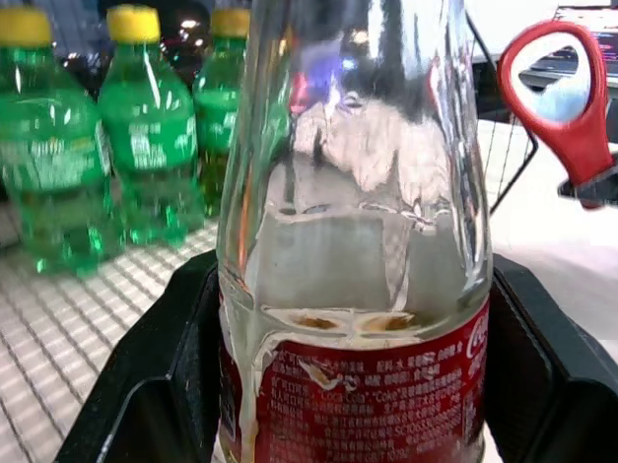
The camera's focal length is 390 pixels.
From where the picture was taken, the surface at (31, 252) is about 10.5 inches away.
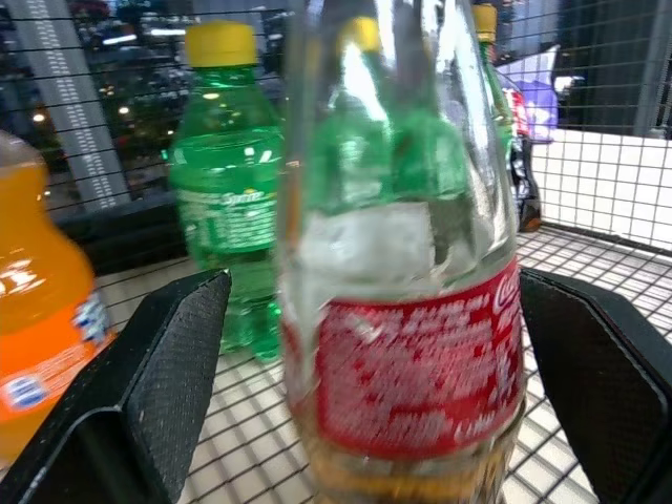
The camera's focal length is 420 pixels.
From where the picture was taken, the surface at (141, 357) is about 2.5 inches away.
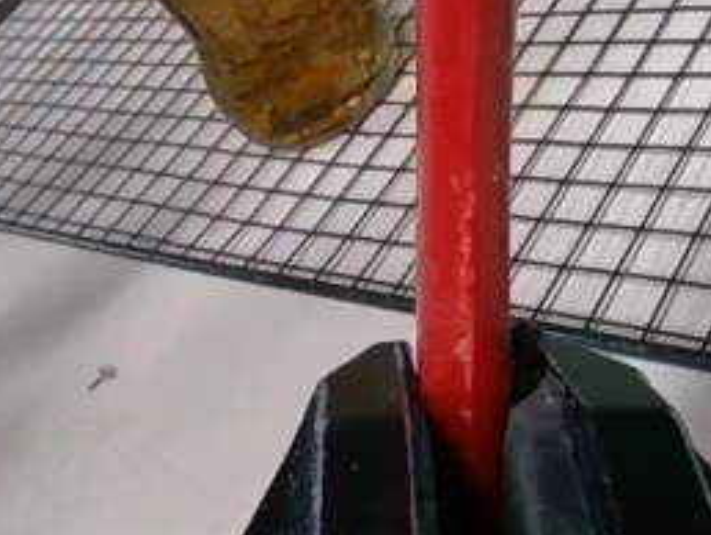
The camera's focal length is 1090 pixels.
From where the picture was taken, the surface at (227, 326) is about 10.6 inches away.
